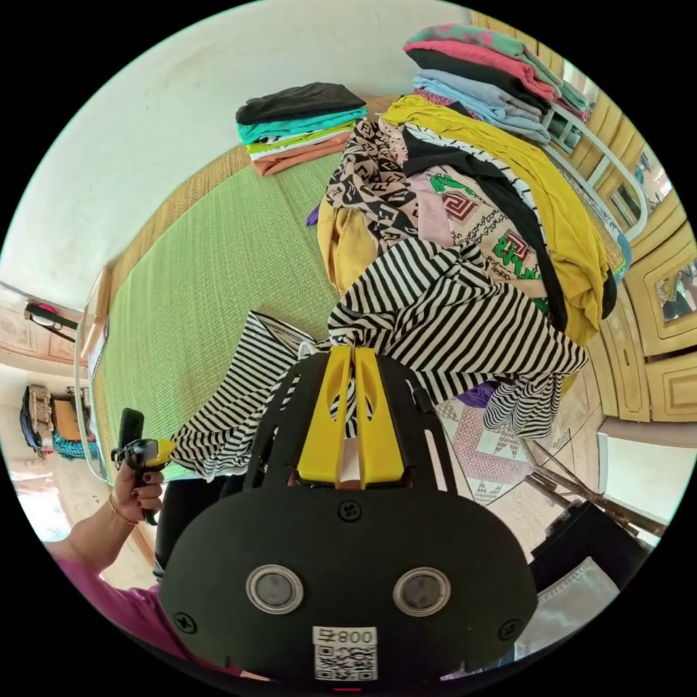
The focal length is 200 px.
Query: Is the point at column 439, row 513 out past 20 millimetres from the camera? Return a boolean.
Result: true
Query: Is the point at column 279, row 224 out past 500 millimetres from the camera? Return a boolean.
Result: false
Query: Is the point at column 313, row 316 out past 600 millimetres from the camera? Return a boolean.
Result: false
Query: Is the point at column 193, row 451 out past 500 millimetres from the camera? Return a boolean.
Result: false
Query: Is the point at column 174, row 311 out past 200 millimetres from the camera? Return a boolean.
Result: true
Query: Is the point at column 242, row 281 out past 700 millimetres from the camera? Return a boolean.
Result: false
